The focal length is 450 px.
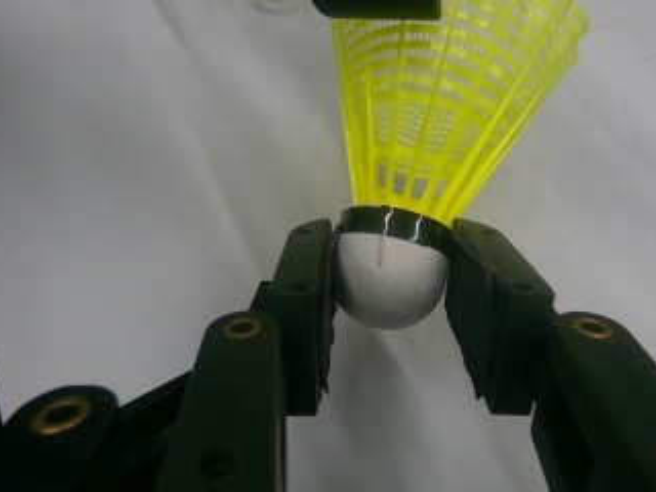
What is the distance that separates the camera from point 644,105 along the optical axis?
0.186 meters

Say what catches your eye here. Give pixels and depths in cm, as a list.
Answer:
- skirt (445, 101): 9.1 cm

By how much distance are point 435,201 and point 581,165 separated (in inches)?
4.14

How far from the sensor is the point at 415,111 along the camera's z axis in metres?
0.092

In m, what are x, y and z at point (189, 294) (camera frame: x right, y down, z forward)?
(-0.039, 0.014, 0.130)

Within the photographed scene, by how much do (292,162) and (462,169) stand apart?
79mm

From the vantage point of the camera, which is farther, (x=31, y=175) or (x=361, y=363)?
(x=31, y=175)

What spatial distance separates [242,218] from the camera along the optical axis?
14.4 centimetres

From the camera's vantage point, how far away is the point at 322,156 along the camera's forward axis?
16.0cm

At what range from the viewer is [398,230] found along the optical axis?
0.087 meters

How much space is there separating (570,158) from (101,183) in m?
0.169

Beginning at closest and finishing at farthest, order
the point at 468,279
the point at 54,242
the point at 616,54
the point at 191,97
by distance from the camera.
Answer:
the point at 468,279
the point at 54,242
the point at 191,97
the point at 616,54

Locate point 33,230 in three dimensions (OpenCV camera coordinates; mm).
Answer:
(-88, -5, 138)

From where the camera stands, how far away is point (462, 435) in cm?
11.4

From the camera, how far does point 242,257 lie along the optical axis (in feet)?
0.450

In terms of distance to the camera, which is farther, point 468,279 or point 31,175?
point 31,175

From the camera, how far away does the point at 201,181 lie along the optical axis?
0.151m

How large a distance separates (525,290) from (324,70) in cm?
14.2
